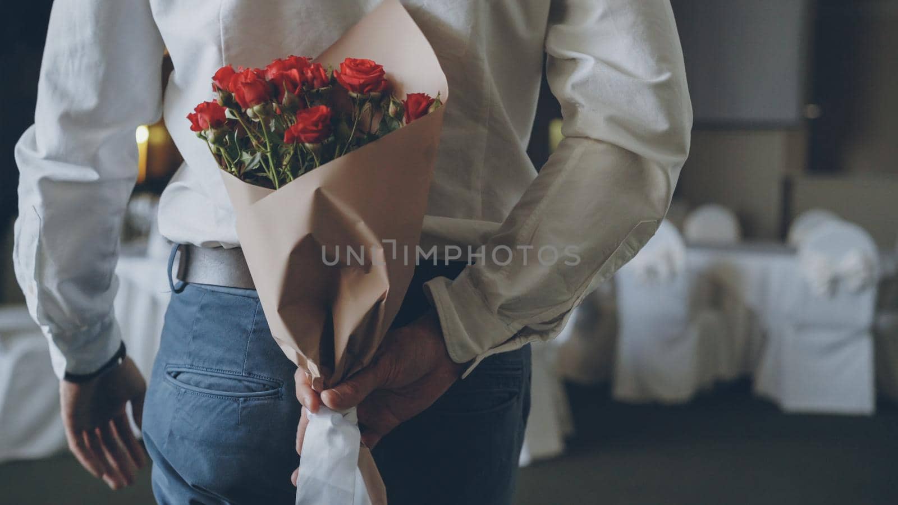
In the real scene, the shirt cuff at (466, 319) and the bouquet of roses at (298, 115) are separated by 27.1 centimeters, point to point.
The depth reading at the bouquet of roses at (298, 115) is 99.1 centimeters.
